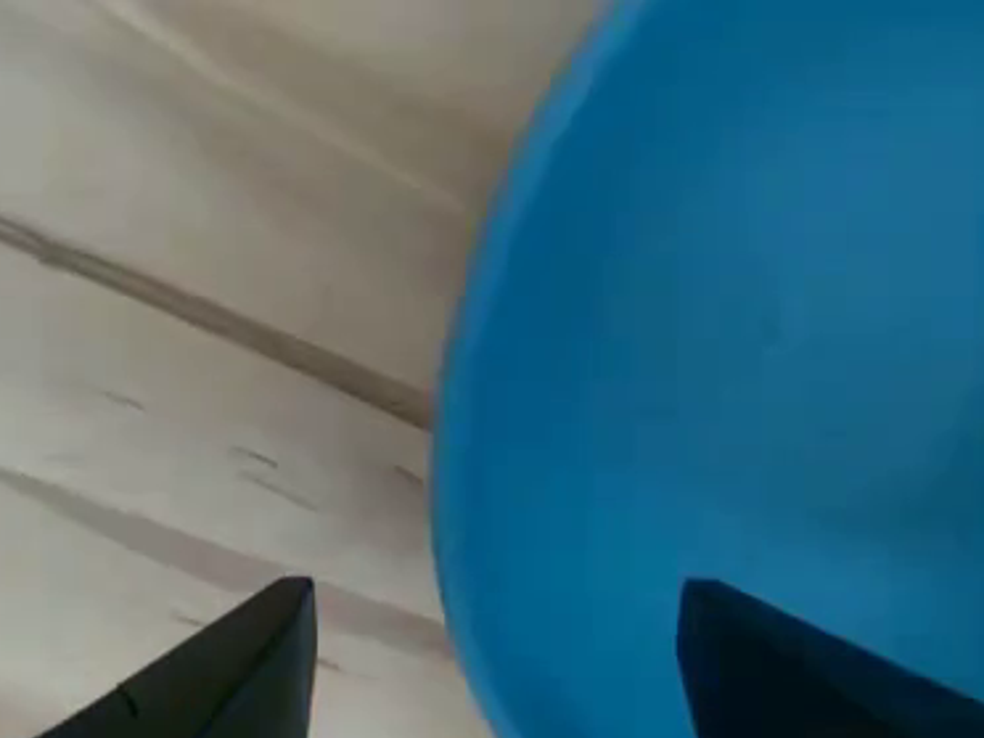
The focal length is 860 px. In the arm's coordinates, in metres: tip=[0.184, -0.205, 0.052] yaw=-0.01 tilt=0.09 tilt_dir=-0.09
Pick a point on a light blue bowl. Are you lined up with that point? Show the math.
Light blue bowl: pixel (847, 371)
Going straight down, the gripper lands at: (443, 450)
Gap right in the picture ≈ 0.083 m
Gap up in the picture ≈ 0.015 m
Picture right, in the arm's axes = (cos(yaw), sin(yaw)) = (cos(-0.01), sin(-0.01)) = (1.000, -0.010)
Picture up, in the arm's axes = (-sin(yaw), cos(yaw)) = (0.010, 1.000)
Move = gap right × picture right + gap up × picture up = 0.083 × (1.000, -0.010) + 0.015 × (0.010, 1.000) = (0.083, 0.014) m
Target = tip + move = (0.184, -0.205) + (0.083, 0.014) = (0.267, -0.191) m
Length of the move = √(0.083² + 0.014²) = 0.084 m
Lined up (within 0.02 m)? 0.084 ≥ 0.02, so no
